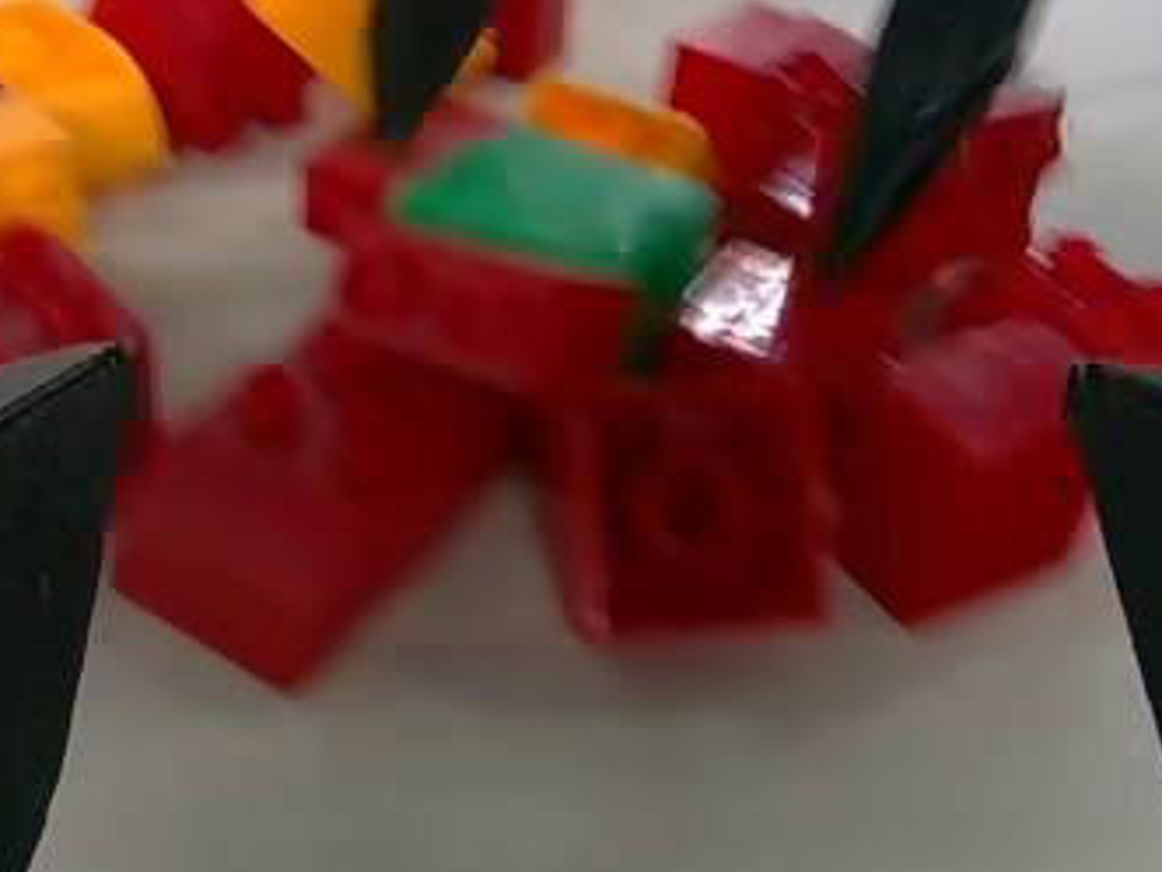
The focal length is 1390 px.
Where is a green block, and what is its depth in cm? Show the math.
Pixel: (533, 194)
Endpoints: (440, 166), (710, 253)
Size in the image = sqrt((710 - 440)**2 + (253 - 166)**2) = 284 px
Physical size ~ 4.0 cm
Depth = focal length * physical size / size in the image = 1390 * 4.0 / 284 = 19.6 cm
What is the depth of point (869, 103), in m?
0.184
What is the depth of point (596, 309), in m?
0.174
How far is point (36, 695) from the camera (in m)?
0.082
